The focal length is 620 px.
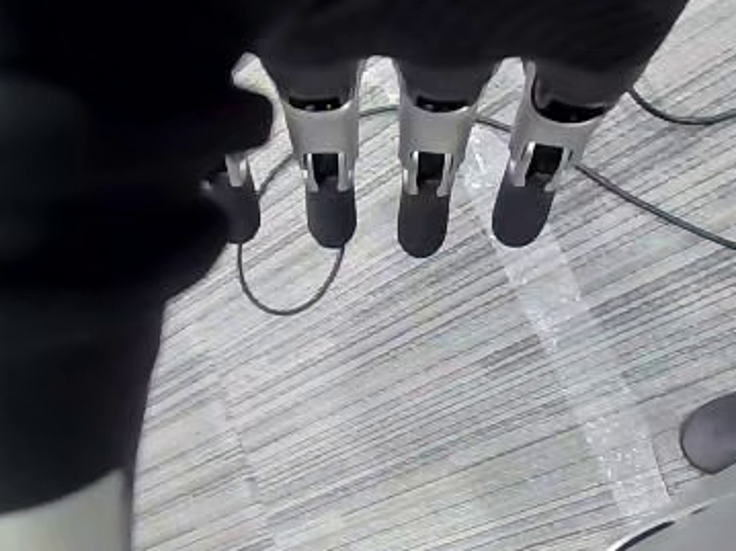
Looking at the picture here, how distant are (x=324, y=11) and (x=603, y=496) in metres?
0.568

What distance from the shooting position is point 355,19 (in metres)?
0.081

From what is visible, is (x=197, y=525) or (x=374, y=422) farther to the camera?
(x=197, y=525)

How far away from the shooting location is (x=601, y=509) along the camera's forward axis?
21.54 inches

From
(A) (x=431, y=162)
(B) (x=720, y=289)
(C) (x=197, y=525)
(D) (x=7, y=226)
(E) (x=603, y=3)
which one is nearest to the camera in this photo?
(D) (x=7, y=226)

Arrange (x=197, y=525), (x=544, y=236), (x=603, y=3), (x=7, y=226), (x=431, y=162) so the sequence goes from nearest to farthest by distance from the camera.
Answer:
(x=7, y=226), (x=603, y=3), (x=431, y=162), (x=544, y=236), (x=197, y=525)

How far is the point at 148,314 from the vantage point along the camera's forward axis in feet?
0.203

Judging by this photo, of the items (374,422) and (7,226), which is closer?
(7,226)

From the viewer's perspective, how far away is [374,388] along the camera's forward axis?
2.144 feet

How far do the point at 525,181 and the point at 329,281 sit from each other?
53.9cm

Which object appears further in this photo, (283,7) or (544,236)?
(544,236)

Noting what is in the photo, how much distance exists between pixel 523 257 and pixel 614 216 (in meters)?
0.085

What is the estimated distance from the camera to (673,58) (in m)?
0.577

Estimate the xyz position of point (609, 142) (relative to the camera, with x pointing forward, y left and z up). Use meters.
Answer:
(0.589, -0.217, 0.117)

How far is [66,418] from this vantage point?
5.9cm

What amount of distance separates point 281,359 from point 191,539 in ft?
0.863

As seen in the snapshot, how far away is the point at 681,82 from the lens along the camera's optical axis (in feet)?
1.877

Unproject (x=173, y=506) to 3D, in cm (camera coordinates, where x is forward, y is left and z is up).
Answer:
(74.9, 24.9, -29.5)

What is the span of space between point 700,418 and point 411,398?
0.260m

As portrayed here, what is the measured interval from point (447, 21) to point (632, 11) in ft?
0.091

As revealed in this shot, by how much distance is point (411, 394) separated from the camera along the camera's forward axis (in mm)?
636

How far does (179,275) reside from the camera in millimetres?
63

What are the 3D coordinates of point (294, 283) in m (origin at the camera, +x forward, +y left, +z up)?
(0.709, 0.085, -0.010)
